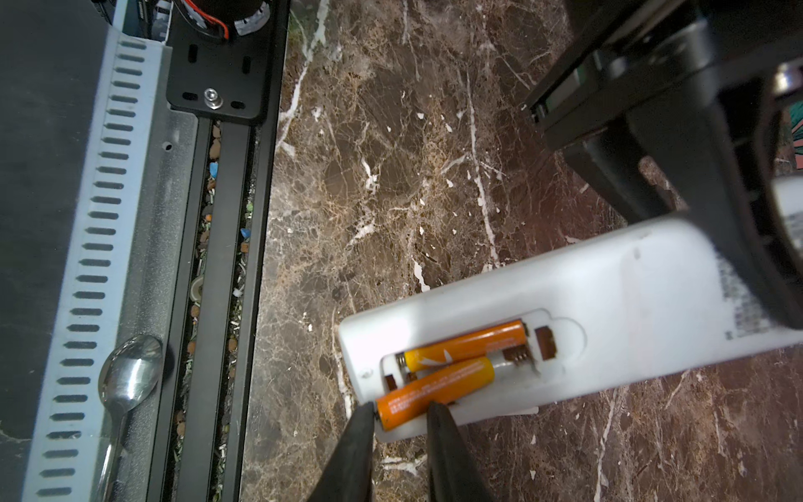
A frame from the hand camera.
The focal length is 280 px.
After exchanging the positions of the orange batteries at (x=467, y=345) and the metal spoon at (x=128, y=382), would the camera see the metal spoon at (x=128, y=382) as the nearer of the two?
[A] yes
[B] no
[A]
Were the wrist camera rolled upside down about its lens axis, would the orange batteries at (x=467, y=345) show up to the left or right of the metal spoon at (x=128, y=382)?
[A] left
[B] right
[A]
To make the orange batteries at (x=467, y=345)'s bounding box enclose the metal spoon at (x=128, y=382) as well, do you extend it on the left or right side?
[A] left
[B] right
[A]
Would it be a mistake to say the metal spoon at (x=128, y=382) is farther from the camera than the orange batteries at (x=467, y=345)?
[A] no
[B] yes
[A]
